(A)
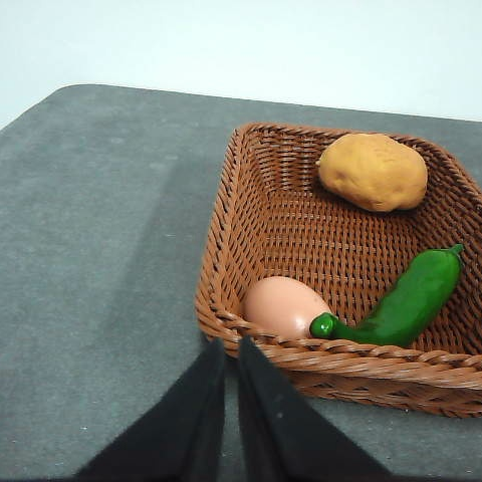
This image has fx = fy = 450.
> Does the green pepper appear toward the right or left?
right
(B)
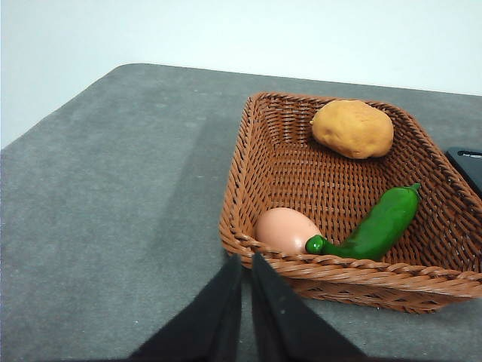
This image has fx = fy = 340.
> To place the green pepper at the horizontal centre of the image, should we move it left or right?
left
